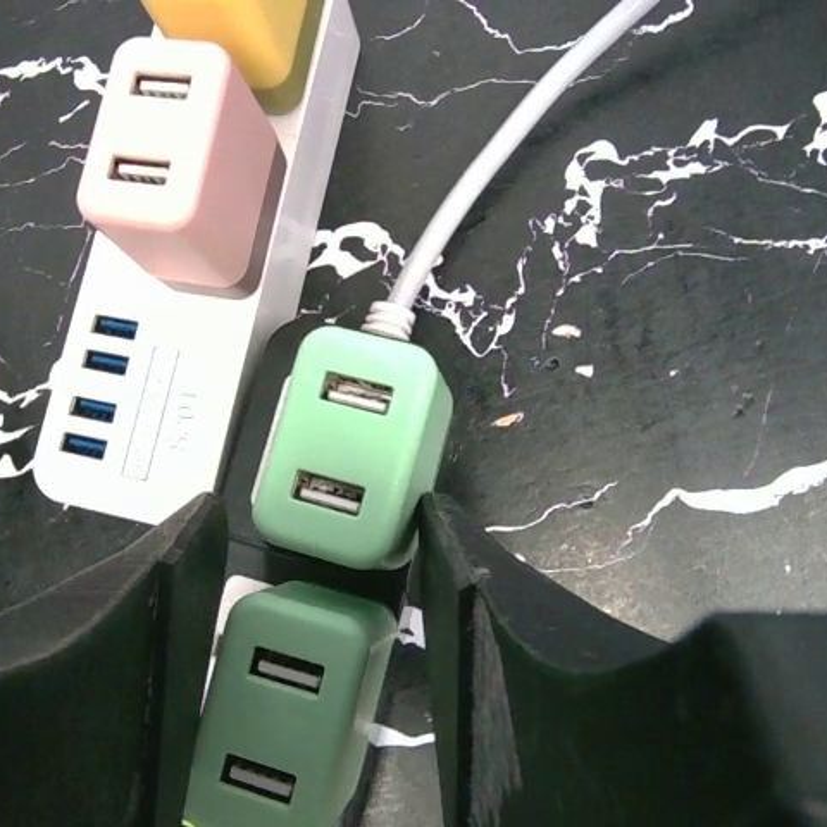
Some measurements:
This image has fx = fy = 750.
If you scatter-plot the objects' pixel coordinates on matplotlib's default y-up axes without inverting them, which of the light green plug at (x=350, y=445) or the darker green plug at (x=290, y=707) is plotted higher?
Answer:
the darker green plug
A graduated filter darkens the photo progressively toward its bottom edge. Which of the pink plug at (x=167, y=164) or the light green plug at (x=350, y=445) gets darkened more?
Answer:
the light green plug
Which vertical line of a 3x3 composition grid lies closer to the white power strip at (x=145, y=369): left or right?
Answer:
left
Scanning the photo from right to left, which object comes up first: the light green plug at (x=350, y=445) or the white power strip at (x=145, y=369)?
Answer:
the light green plug
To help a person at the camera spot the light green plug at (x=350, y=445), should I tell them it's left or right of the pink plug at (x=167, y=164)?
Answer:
right
